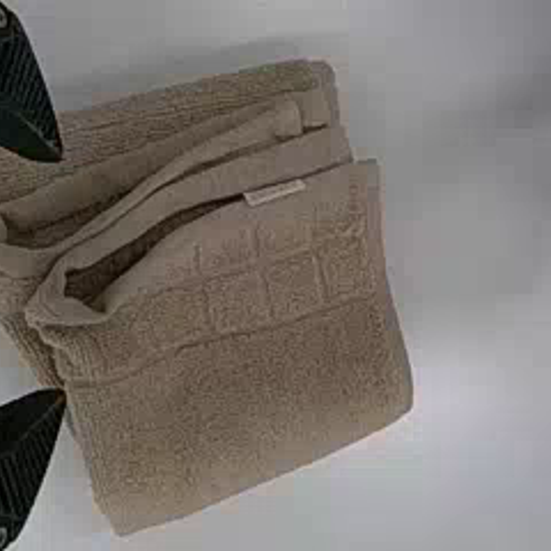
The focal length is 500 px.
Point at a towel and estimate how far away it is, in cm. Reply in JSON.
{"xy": [184, 265], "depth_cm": 22.8}
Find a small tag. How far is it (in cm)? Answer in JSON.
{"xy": [255, 198], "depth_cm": 22.3}
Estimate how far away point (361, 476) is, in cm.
34.0
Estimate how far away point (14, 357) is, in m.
0.246
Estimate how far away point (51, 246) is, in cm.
21.1
